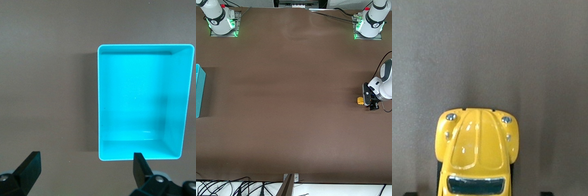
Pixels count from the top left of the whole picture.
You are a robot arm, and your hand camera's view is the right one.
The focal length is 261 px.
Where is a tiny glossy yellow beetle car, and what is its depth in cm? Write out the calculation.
Position in the image: (475, 184)
Opposite edges: (437, 184), (511, 185)
Span in pixels = sqrt((511 - 437)^2 + (185 - 184)^2) = 74 px
Actual span: about 3.9 cm
Distance = focal length * actual span / span in pixels = 261 * 3.9 / 74 = 13.8 cm
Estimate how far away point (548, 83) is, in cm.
16.7
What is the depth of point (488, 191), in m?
0.14
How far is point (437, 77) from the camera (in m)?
0.16
